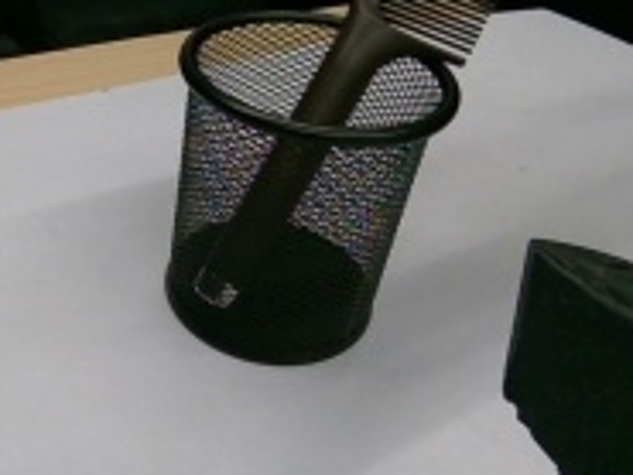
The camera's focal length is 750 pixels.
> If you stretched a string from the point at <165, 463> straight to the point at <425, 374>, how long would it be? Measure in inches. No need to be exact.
4 inches
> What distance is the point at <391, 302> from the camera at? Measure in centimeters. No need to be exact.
31 centimeters
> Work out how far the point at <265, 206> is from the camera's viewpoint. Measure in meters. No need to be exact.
0.23 meters
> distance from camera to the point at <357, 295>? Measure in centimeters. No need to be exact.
27 centimeters
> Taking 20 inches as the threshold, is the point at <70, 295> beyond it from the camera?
no
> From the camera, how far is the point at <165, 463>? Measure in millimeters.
227 millimeters
